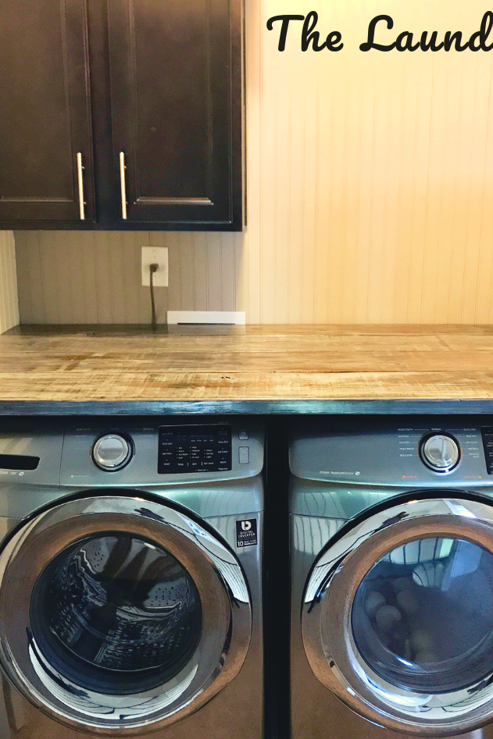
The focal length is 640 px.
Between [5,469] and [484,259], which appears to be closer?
[5,469]

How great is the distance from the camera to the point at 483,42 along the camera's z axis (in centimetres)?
208

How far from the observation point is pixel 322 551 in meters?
1.54

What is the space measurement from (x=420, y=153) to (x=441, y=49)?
339mm

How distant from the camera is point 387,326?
2253 millimetres

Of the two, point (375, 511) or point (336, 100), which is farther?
point (336, 100)

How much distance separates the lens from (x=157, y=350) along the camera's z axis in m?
1.93

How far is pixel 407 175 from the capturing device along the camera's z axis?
2180mm

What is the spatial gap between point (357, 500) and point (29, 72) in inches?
59.4

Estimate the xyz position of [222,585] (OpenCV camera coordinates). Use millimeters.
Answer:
(-57, 517, 1543)

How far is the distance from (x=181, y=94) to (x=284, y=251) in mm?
646

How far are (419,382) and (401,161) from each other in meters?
0.95

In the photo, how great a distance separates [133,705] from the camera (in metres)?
1.61

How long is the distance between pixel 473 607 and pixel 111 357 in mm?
1174

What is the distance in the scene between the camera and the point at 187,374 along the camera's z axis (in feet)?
5.50

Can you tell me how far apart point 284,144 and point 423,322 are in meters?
0.80

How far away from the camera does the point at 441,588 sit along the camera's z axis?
162 centimetres

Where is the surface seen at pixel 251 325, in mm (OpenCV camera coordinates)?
(17, -159, 2293)

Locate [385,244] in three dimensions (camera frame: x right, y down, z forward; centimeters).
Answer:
(49, -44, 224)

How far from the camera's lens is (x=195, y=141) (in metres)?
1.87

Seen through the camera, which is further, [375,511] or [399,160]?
[399,160]
